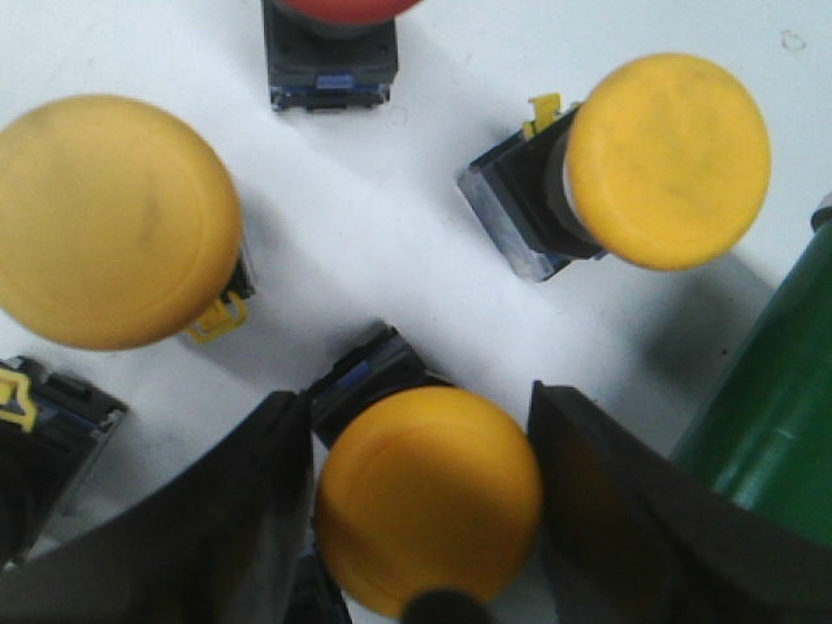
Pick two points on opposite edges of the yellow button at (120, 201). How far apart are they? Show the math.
True size ≈ 3.7 cm
Edge pixels: (120, 98), (120, 347)
Size in the image = 347 - 98 = 249 px
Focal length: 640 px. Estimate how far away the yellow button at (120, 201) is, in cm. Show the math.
Depth = focal length * true size / size in the image = 640 * 3.7 / 249 = 9.5 cm
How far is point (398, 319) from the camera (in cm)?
17.9
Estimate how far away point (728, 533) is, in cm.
7.1
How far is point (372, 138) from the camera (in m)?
0.177
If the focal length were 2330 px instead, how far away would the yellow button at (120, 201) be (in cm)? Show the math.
Depth = focal length * true size / size in the image = 2330 * 3.7 / 249 = 34.6 cm
